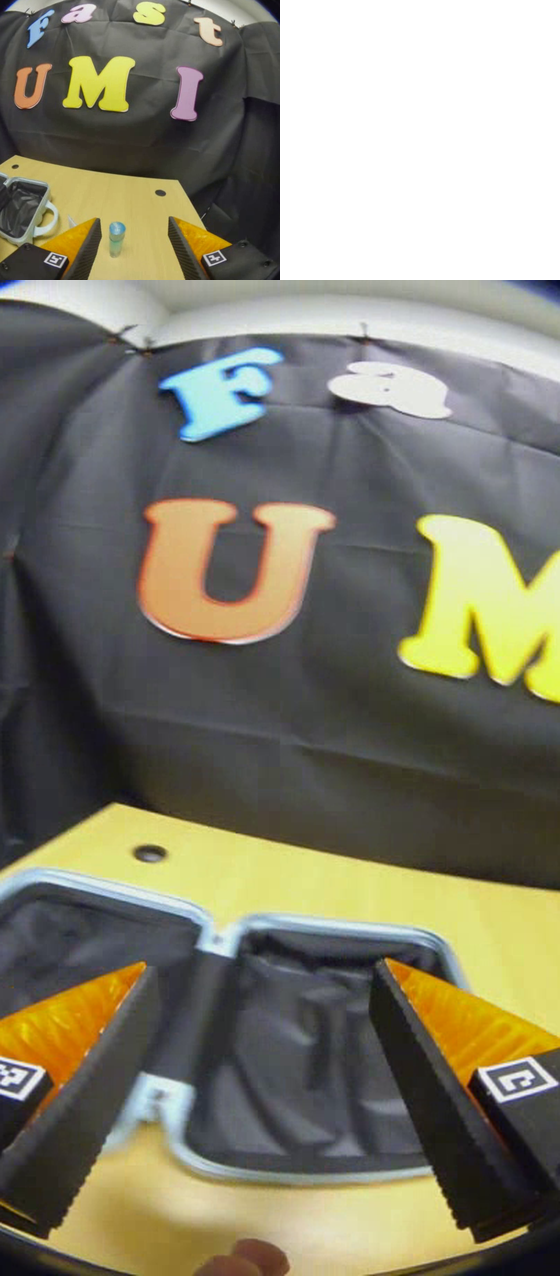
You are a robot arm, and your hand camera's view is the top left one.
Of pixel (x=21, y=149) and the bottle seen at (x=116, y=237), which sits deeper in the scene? pixel (x=21, y=149)
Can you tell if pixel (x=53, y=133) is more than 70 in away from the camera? Nope.
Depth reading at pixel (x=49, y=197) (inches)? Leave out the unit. 18.2
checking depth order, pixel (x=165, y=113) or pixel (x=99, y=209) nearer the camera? pixel (x=99, y=209)
